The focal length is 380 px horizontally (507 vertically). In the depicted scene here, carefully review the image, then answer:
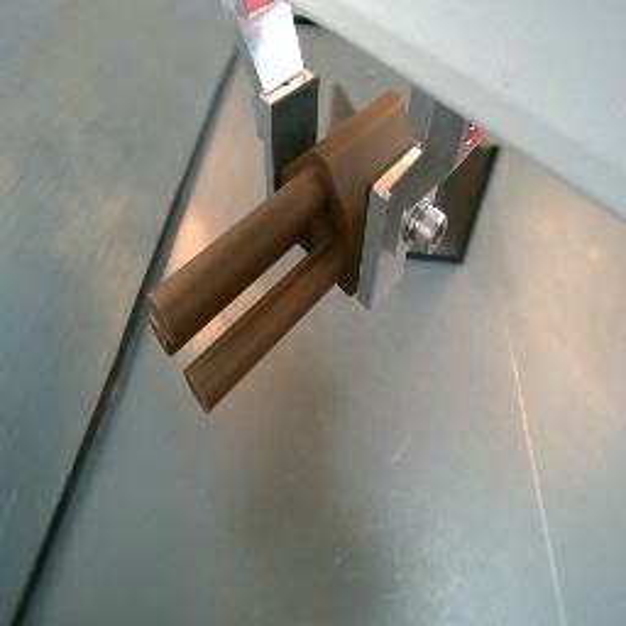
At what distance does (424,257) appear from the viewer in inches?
11.16

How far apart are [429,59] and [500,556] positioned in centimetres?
18.8

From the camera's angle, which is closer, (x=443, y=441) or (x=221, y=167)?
(x=443, y=441)

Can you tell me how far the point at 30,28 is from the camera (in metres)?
0.258

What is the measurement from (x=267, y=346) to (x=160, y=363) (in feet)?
0.495

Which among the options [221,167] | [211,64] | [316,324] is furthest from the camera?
[211,64]

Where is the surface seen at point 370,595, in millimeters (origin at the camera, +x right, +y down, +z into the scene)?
(31, 101, 182)

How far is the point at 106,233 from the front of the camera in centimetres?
25.3

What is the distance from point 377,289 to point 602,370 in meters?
0.200

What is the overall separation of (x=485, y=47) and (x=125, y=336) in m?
0.239

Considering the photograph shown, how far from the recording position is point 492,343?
9.81 inches

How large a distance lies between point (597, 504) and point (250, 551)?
0.601ft

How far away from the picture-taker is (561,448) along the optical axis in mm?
215

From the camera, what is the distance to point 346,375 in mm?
240

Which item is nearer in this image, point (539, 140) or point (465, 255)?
point (539, 140)

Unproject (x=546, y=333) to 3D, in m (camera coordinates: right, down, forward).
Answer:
(0.160, 0.009, 0.252)

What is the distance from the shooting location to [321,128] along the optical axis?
36.7 cm

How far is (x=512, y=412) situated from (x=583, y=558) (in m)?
0.063

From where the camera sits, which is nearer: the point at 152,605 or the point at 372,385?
the point at 152,605

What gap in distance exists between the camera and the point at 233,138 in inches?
14.16

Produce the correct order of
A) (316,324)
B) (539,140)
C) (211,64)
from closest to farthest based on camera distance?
(539,140) < (316,324) < (211,64)

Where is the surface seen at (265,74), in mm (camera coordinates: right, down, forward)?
(-14, -61, 128)

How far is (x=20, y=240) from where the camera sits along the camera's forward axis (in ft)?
0.706
